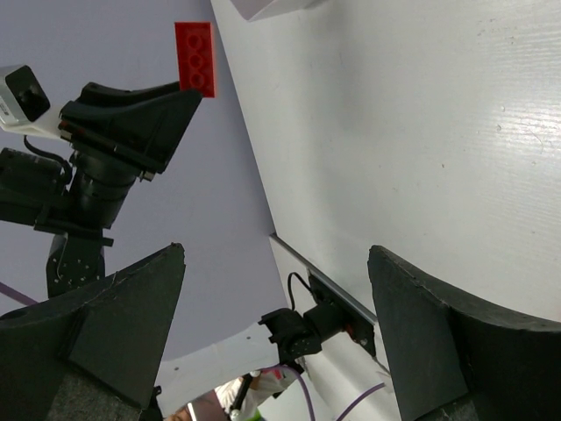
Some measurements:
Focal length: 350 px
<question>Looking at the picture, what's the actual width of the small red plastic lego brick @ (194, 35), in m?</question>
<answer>0.032 m</answer>
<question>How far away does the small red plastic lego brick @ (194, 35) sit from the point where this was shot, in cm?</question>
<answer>29.6 cm</answer>
